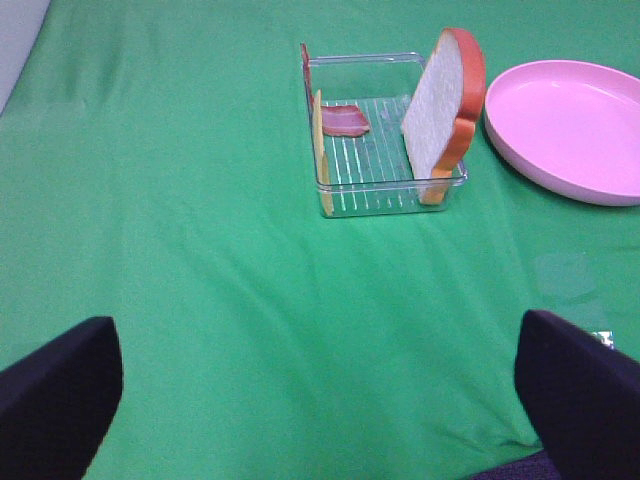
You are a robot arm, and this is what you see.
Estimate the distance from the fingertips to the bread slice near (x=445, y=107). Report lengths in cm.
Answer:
33.9
